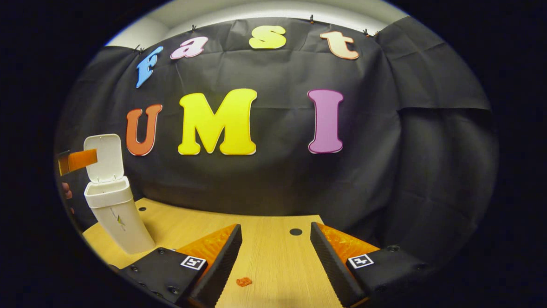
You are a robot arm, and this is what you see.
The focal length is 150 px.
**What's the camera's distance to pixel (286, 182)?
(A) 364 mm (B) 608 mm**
(B)

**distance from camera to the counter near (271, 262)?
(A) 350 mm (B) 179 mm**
(A)

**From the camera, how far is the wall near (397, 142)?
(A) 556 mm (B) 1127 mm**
(A)

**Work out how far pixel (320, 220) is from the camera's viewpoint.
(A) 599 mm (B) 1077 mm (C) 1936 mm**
(A)

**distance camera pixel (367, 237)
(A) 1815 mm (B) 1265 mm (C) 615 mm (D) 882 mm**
(C)

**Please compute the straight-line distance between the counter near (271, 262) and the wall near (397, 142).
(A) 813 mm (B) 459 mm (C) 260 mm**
(A)

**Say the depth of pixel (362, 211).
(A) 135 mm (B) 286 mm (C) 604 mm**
(C)

